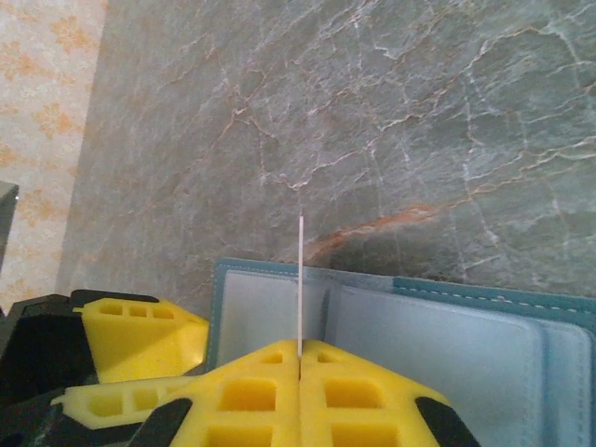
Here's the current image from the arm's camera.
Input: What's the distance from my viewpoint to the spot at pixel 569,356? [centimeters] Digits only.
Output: 7.6
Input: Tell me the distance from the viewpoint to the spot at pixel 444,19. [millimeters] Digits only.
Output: 113
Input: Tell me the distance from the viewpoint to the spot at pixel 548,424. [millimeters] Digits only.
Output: 77
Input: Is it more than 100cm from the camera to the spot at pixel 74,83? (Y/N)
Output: N
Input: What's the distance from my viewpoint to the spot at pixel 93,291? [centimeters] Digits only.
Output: 17.6
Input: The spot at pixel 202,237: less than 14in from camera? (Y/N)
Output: Y
